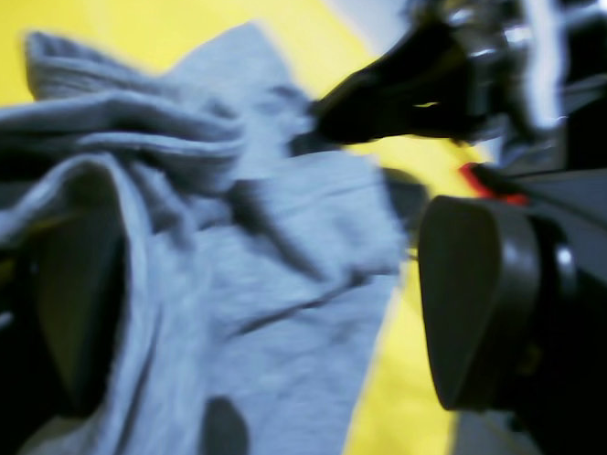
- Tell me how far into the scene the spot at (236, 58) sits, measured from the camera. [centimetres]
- 36.2 cm.
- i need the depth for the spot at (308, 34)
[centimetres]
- 51.1 cm.
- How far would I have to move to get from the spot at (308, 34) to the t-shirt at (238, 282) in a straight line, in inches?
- 13.6 in.
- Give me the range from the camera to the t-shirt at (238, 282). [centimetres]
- 24.4 cm.
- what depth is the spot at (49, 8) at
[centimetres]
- 29.6 cm.
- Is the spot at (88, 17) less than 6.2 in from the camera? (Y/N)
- N.
